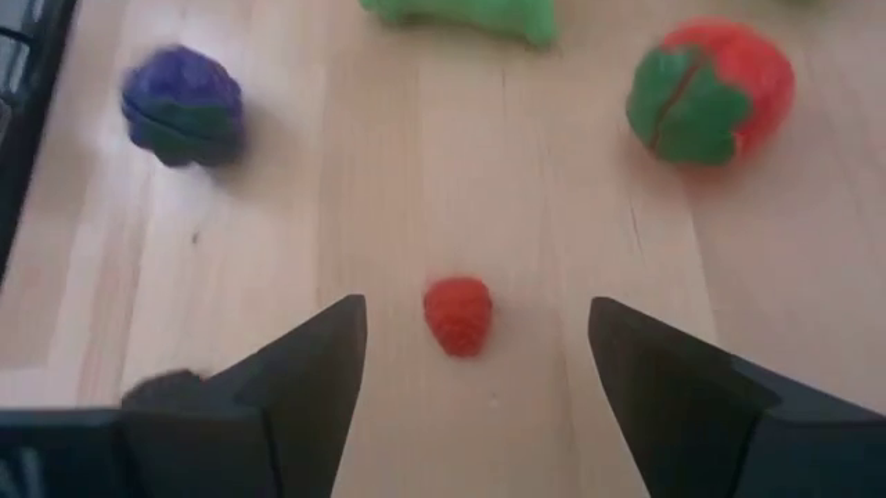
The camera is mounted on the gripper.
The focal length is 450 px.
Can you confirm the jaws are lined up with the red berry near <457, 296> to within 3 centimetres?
Yes.
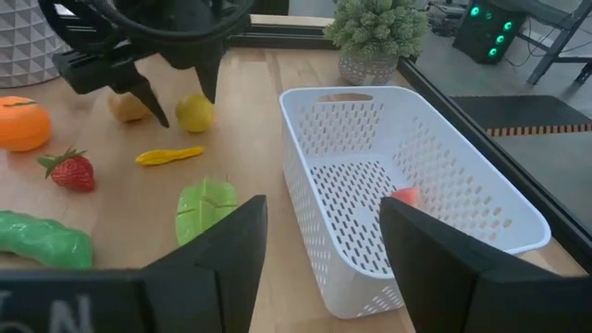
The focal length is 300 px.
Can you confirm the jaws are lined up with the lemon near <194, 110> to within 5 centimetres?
No.
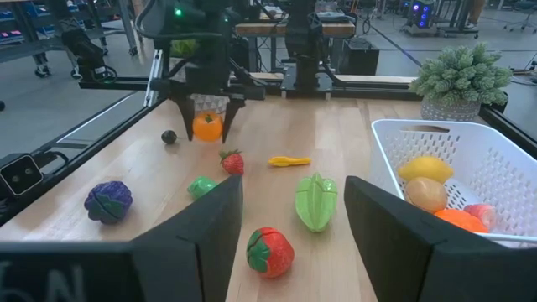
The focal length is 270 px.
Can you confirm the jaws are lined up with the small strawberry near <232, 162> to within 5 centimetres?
No.
